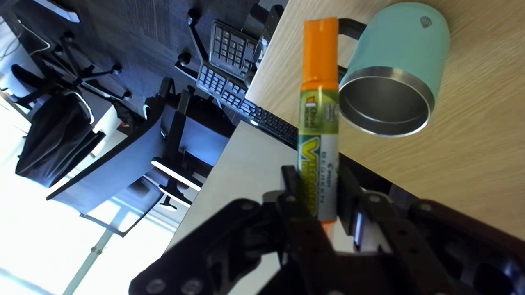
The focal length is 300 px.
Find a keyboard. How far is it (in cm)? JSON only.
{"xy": [232, 45], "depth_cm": 69.3}
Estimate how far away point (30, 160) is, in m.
1.955
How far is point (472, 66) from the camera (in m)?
0.345
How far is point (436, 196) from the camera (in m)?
0.603
